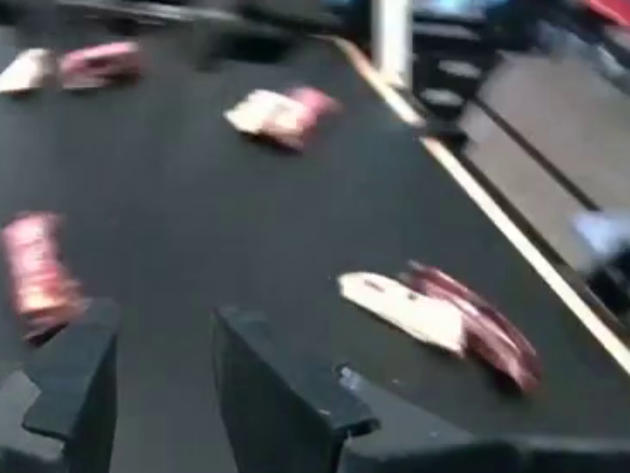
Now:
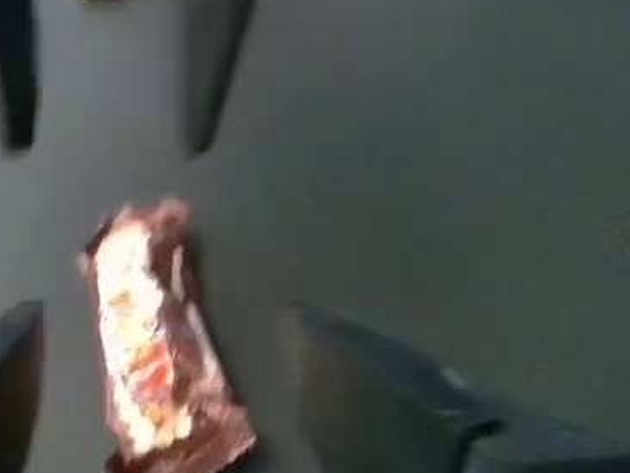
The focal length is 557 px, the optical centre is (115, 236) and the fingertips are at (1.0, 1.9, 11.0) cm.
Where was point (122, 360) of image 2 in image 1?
[29, 269]
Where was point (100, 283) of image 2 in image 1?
[15, 237]
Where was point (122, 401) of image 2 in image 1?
[26, 285]
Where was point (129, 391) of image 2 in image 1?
[31, 282]
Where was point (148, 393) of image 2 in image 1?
[43, 286]
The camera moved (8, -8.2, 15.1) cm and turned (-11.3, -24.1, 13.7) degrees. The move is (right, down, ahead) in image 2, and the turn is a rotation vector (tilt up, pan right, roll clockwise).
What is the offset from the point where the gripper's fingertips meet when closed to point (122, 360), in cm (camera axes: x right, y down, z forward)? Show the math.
In image 1: (29, 269)
Lens distortion: small
Corrected for the turn = (29, 269) rotated by (11.3, 24.1, -13.7) degrees = (263, 149)
Parallax in y = 149 - 360 = -211 px
Pixels from centre = 149 - 236 = -87 px
Depth = (focal length * move down - pixels from centre * move ahead) / parallax = (557 * (-8.2) - (-87) * 15.1) / (-211) = (-4567.4 - (-1313.7)) / (-211) = -3253.7 / (-211) = 15.4 cm
Right of the camera = (x - centre x) * depth / focal length = (122 - 115) * 15.4 / 557 = 0.2 cm
Down from the camera = (y - centre y) * depth / focal length = (360 - 236) * 15.4 / 557 = 3.4 cm
Offset = (right, down, depth) - fingertips = (0.2, 3.4, 15.4) - (1.0, 1.9, 11.0) = (-0.8, 1.5, 4.4) cm
Between the fingers? no
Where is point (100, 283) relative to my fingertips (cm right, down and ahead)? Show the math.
In image 1: (15, 237)
Lens distortion: small
Corrected for the turn = (15, 237) rotated by (11.3, 24.1, -13.7) degrees = (241, 120)
Parallax in y = 120 - 283 = -163 px
Pixels from centre = 120 - 236 = -116 px
Depth = (focal length * move down - pixels from centre * move ahead) / parallax = (557 * (-8.2) - (-116) * 15.1) / (-163) = (-4567.4 - (-1751.6)) / (-163) = -2815.8 / (-163) = 17.3 cm
Right of the camera = (x - centre x) * depth / focal length = (100 - 115) * 17.3 / 557 = -0.5 cm
Down from the camera = (y - centre y) * depth / focal length = (283 - 236) * 17.3 / 557 = 1.5 cm
Offset = (right, down, depth) - fingertips = (-0.5, 1.5, 17.3) - (1.0, 1.9, 11.0) = (-1.5, -0.4, 6.3) cm
Between the fingers? no
